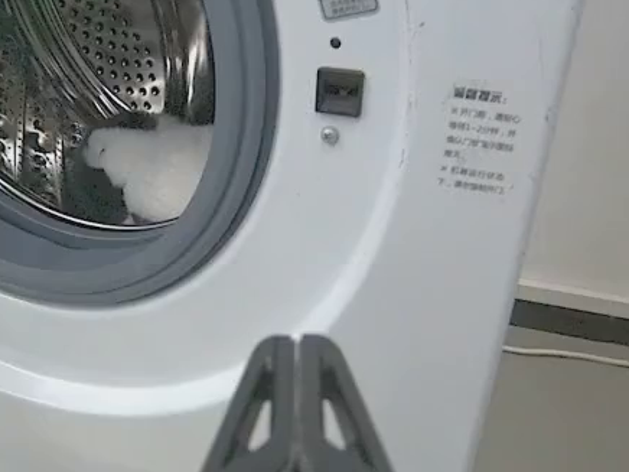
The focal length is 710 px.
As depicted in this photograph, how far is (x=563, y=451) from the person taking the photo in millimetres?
779

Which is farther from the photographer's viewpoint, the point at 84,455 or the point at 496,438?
the point at 496,438

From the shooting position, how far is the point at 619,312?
3.003ft

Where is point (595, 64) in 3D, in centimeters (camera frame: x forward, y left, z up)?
(79.9, -30.2, 18.4)

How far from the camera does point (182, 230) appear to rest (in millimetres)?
407

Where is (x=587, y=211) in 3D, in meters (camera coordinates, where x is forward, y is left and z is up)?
(0.876, -0.329, 0.028)

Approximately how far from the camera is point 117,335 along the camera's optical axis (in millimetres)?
467

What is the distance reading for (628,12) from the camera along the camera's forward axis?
30.27 inches

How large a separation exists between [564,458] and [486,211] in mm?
549

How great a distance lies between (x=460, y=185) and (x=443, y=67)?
5.3cm

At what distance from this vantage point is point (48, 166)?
2.041 feet

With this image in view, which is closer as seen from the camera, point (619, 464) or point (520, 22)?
point (520, 22)

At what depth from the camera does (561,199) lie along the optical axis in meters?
0.879

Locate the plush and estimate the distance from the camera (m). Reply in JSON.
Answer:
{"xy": [150, 171], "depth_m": 0.600}

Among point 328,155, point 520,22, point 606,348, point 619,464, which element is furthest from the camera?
point 606,348

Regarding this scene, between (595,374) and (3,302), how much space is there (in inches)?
28.10

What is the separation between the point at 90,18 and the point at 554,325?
683 mm

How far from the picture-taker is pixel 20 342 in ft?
1.644
